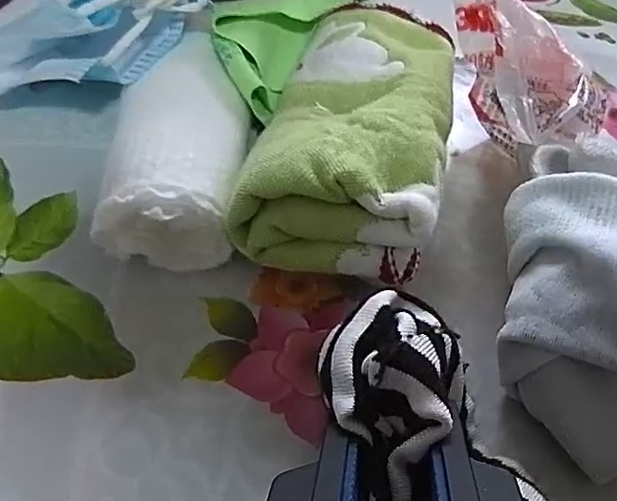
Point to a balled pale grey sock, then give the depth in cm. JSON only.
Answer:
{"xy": [607, 315], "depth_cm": 12.1}

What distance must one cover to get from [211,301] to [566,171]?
0.344 ft

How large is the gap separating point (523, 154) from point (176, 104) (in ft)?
0.34

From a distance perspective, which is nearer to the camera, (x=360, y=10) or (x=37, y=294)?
(x=37, y=294)

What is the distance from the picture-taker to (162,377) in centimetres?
14.2

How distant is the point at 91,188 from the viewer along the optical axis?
180mm

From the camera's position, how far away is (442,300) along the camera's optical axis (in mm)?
161

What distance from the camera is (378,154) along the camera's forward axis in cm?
14.2

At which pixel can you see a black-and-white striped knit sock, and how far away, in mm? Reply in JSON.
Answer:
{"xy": [395, 372], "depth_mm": 105}

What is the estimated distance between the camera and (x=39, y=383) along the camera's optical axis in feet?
0.45

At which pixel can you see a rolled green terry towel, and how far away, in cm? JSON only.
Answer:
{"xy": [349, 153], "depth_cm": 14.0}

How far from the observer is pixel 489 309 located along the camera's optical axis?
160 mm

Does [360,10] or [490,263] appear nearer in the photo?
[490,263]

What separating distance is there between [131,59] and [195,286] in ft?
0.26

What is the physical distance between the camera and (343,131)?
0.15 metres

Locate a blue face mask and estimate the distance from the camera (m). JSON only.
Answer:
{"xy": [72, 49], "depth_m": 0.177}

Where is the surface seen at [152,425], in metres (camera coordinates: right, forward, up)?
(-0.038, 0.134, -0.041)

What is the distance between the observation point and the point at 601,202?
0.437 feet

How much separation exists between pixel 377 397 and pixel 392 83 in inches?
3.89

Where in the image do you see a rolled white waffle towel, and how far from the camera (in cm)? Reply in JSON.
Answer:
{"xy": [167, 163], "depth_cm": 15.3}

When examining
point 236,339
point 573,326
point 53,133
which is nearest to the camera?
point 573,326

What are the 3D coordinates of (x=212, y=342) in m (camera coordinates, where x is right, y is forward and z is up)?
(-0.025, 0.149, -0.023)
